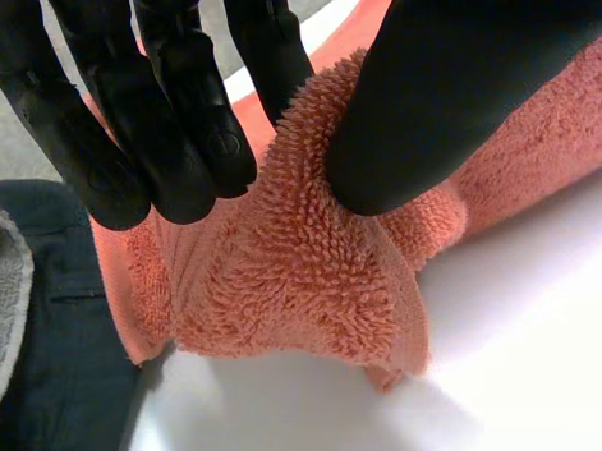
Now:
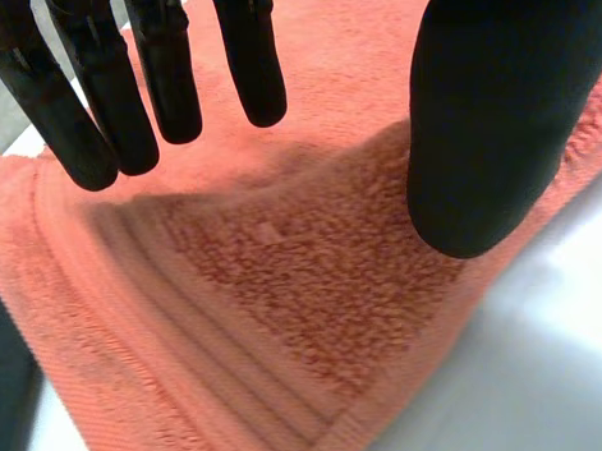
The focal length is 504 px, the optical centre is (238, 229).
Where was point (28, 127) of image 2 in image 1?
hidden
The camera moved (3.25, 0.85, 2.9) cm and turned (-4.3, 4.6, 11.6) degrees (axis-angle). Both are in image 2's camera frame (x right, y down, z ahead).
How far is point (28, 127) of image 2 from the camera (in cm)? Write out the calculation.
Match in image 1: hidden, so can't triangulate
Estimated depth ≈ 54.3 cm
